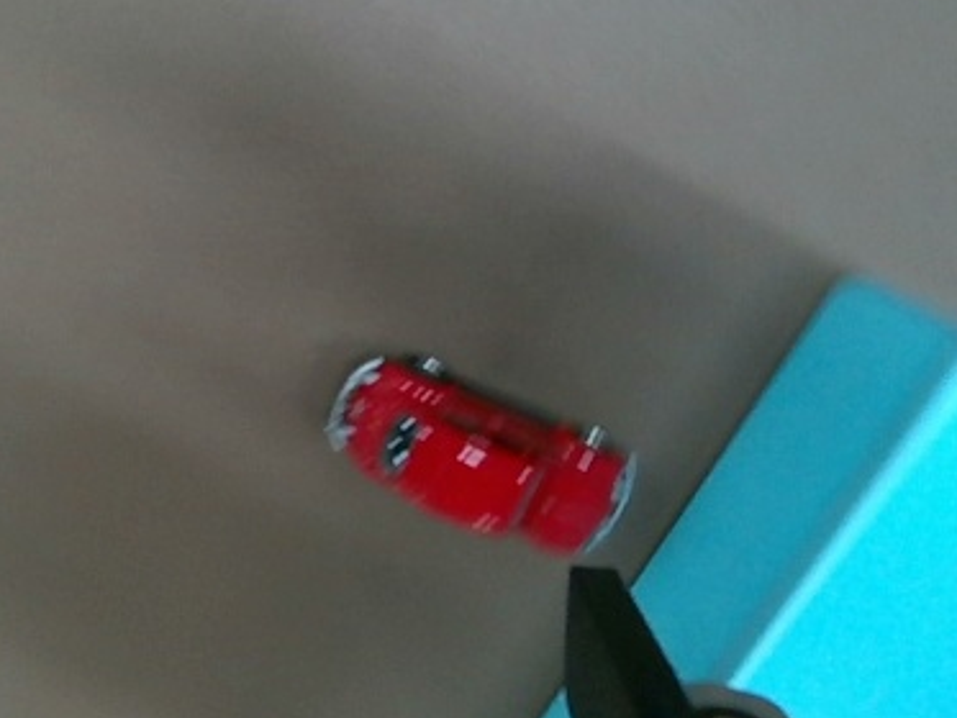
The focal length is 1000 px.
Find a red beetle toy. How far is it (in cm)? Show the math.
Position in the image: (493, 467)
Opposite edges: (337, 395), (618, 514)
Apparent span = sqrt((618 - 337)^2 + (514 - 395)^2) = 305 px
True span: about 11.5 cm
Depth = focal length * true span / apparent span = 1000 * 11.5 / 305 = 37.7 cm
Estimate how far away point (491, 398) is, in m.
0.383
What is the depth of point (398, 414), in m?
0.357
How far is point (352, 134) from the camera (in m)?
0.361
